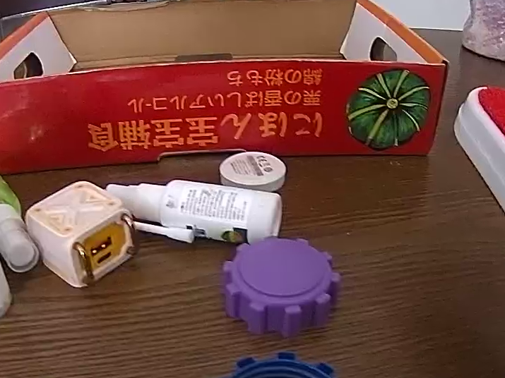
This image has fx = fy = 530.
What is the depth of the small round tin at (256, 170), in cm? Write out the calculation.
True size ≈ 4.1 cm
Opposite edges: (219, 165), (285, 175)
Size in pixels = sqrt((285 - 219)^2 + (175 - 165)^2) = 67 px
Distance = focal length * true size / size in pixels = 530 * 4.1 / 67 = 32.4 cm
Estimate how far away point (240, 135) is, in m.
0.338
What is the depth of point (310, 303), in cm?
22.5
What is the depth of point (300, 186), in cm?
32.4
